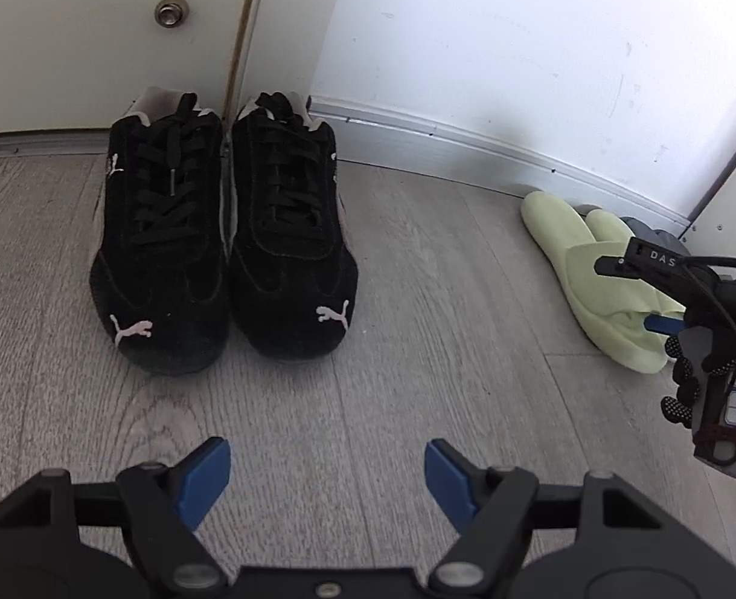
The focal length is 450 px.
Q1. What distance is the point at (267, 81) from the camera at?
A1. Approximately 15.0 inches

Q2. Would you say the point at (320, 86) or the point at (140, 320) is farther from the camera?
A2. The point at (320, 86)

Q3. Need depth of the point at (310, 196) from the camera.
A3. Approximately 11.8 inches

